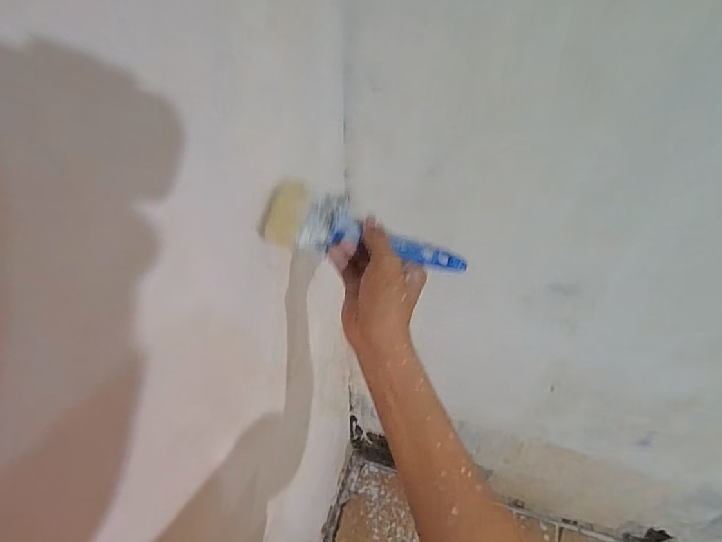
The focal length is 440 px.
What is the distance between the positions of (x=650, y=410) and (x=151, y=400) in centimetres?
90.8

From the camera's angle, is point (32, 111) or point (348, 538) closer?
point (32, 111)

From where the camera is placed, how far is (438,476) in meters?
0.345

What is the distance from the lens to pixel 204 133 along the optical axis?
310mm

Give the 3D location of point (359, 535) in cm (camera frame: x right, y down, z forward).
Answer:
(-0.5, 81.8, 132.7)

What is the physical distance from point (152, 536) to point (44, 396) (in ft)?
0.670

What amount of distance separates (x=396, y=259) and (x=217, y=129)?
0.180 m

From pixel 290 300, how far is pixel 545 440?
834 mm

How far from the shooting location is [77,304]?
0.228 meters

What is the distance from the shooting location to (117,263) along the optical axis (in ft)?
0.815

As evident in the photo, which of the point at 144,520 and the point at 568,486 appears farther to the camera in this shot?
the point at 568,486

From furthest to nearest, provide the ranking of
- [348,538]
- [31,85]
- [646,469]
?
[348,538] > [646,469] > [31,85]

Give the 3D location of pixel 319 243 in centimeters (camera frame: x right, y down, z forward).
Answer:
(-3.8, -2.4, 40.0)

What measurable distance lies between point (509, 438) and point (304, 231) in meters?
0.941

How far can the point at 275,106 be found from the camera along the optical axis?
405 millimetres

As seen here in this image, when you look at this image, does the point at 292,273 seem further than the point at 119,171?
Yes

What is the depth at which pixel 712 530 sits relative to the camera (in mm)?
1165

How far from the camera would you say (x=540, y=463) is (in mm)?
1148

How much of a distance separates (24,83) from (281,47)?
244mm

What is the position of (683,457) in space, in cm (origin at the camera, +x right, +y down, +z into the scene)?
(66.8, 38.9, 93.3)

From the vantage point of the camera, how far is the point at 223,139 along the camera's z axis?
33.6 cm

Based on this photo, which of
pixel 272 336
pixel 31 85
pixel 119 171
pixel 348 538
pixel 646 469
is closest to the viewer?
pixel 31 85

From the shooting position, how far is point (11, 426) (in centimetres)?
20.3
